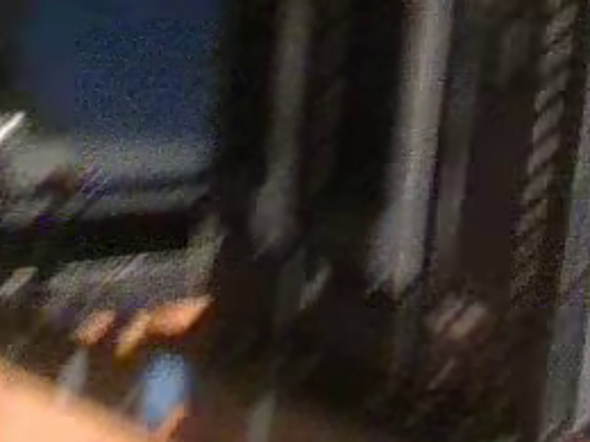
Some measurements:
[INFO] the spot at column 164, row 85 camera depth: 37 cm
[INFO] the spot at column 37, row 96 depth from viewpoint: 35 cm
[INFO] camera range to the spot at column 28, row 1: 34 cm
